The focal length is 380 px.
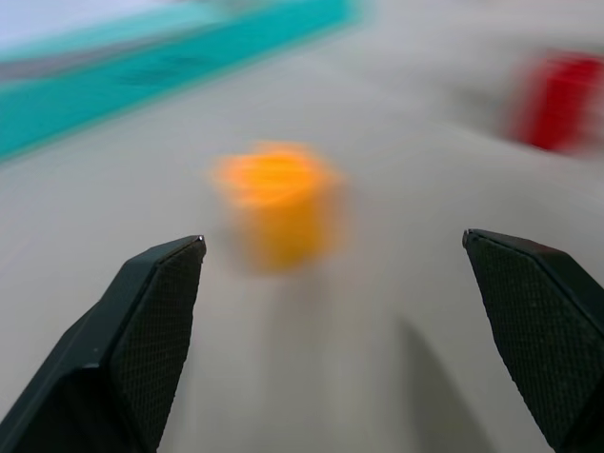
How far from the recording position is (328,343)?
0.429ft

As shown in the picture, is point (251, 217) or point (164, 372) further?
point (251, 217)

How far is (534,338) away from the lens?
72 mm

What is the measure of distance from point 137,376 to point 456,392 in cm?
9.0

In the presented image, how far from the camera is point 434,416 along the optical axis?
10.5 centimetres

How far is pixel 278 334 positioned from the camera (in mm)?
135

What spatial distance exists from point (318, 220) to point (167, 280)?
0.289 feet

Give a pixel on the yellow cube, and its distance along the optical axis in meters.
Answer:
(279, 211), 0.144 meters

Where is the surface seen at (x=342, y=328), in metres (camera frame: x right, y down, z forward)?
(0.014, 0.037, 0.135)

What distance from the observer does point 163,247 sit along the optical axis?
0.283 ft

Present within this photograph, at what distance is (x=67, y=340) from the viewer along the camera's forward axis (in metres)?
0.059

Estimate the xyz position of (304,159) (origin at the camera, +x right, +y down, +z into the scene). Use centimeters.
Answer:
(0.1, -2.7, 15.2)

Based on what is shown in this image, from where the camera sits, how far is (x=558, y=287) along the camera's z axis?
6.6 centimetres

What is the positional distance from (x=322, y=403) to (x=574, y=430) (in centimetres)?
6.8

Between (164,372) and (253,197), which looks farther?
(253,197)

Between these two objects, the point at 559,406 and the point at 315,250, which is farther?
the point at 315,250

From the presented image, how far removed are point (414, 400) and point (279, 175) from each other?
9.2cm

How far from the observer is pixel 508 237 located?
0.294 ft
